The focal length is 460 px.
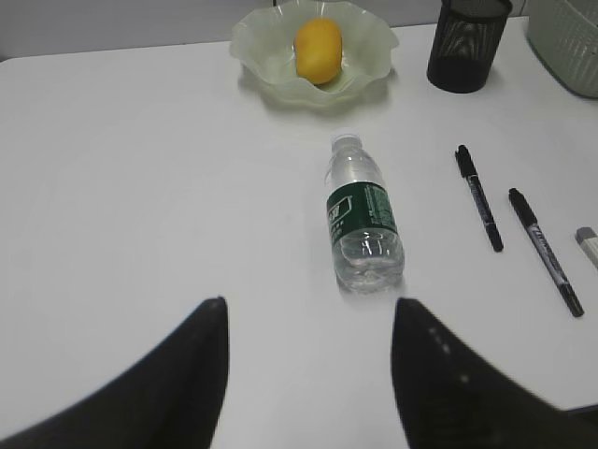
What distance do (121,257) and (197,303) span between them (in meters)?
0.091

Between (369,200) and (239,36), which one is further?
(239,36)

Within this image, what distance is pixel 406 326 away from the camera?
10.3cm

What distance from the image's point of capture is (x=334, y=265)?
1.321ft

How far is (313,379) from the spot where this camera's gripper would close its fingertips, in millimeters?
254

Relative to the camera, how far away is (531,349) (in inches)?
14.64

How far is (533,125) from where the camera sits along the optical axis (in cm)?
55.9

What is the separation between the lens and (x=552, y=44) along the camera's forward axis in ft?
2.038

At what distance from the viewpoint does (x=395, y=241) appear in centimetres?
38.3

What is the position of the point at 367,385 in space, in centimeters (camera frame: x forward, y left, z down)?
(35.2, -5.2, 13.5)

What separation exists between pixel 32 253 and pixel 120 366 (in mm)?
153

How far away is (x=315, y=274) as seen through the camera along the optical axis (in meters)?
0.417

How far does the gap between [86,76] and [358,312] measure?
1.603ft

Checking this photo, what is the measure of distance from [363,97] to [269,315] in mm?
329

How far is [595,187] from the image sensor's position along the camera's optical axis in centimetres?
49.1

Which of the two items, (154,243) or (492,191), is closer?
(154,243)

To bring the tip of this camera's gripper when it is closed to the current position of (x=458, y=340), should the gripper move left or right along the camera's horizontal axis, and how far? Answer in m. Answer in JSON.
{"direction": "right", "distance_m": 0.029}

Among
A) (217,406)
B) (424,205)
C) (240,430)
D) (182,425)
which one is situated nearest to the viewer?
(182,425)

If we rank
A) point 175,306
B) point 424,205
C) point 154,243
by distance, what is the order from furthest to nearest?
point 424,205 → point 154,243 → point 175,306

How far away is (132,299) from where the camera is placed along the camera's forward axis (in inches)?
15.75

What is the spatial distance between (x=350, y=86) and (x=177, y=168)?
224 millimetres

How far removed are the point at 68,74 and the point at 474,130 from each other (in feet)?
1.751

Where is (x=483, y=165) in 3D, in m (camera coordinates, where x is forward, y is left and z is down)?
(0.513, -0.205, -0.048)

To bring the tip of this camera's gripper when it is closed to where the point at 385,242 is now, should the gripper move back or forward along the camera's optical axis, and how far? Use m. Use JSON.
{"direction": "forward", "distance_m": 0.258}

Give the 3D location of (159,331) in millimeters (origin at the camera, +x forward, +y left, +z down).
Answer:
(380, 115, 102)

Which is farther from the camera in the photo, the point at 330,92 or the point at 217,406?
the point at 330,92

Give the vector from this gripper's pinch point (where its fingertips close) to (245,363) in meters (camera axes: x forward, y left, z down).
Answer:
(0.243, 0.045, 0.087)
